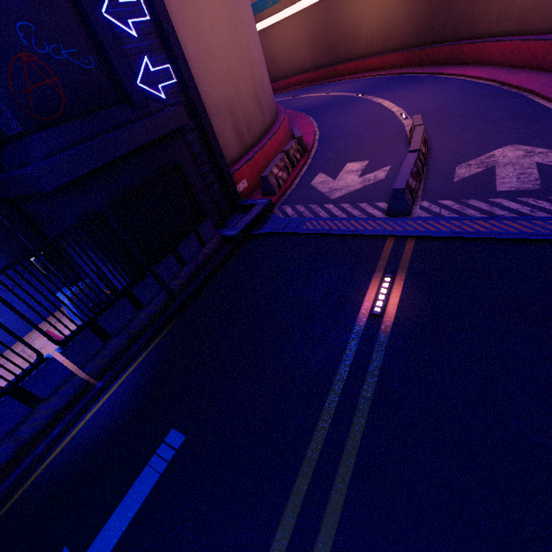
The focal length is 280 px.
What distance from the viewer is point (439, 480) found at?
3373 millimetres

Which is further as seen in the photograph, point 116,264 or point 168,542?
point 116,264

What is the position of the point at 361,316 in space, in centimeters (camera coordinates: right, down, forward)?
(174, 81, 560)

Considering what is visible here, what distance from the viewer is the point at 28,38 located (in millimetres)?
5625

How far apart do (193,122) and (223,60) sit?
169 inches

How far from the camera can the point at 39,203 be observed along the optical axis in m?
6.94

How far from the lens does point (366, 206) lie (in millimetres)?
8867

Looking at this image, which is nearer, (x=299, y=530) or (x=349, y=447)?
(x=299, y=530)

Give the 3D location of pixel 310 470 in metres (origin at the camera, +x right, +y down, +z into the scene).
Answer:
(0.47, 2.70, 3.84)

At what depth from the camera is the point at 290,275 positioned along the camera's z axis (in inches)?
286

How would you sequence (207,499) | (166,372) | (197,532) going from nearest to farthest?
(197,532), (207,499), (166,372)

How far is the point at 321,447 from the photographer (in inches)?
158

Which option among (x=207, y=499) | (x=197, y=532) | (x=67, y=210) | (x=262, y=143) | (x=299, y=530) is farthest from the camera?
(x=262, y=143)

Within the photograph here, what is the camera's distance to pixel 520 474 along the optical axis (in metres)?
3.21

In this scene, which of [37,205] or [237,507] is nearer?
[237,507]

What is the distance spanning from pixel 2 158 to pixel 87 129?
2.34 m

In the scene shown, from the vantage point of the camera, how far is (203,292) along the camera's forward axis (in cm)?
780

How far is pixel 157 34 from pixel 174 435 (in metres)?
10.2

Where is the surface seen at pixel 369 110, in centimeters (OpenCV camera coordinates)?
(612, -1080, 1805)

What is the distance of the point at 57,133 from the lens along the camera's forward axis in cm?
606

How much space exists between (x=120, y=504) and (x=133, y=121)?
8.15 metres

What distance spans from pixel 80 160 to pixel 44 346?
5254 millimetres

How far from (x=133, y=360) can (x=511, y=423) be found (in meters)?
7.06
